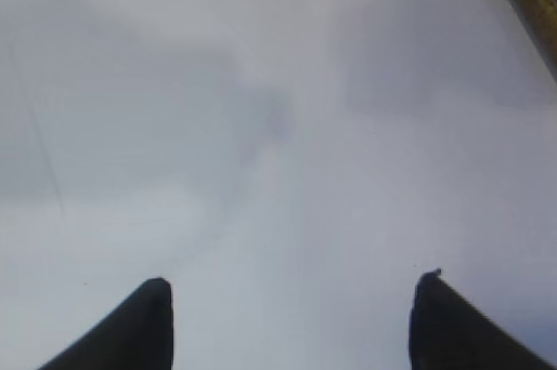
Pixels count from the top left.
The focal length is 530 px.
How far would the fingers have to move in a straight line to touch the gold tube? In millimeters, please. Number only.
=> 172
